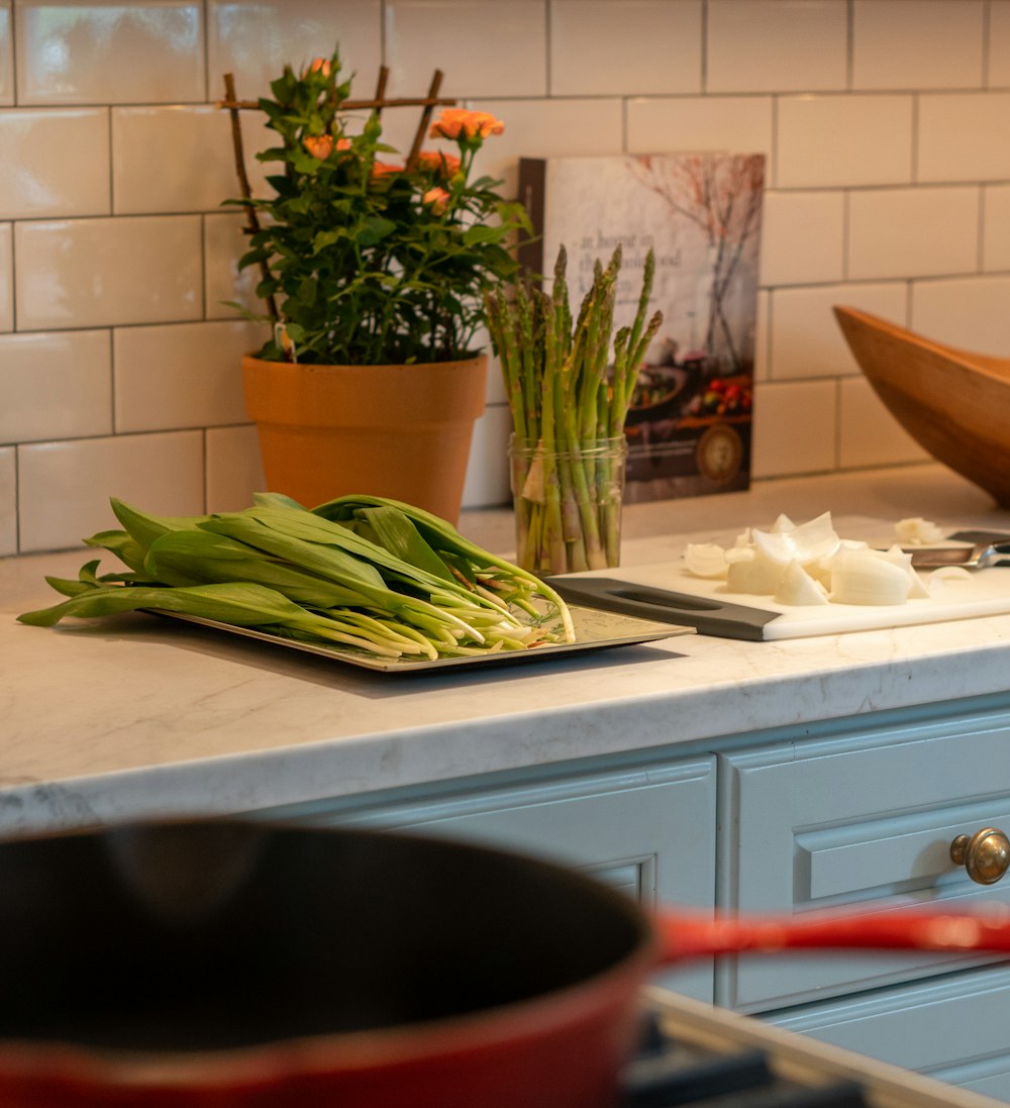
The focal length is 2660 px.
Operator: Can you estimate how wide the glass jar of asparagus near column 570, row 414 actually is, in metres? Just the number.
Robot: 0.073
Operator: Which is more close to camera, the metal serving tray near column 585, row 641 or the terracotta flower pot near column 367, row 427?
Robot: metal serving tray
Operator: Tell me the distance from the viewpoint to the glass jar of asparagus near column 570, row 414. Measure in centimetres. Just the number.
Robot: 171.1
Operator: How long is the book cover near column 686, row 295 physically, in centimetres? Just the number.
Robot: 27.5
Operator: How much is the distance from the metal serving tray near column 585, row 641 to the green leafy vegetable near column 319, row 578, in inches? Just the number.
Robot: 6.1
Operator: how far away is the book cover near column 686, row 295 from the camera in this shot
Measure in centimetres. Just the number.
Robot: 209.6
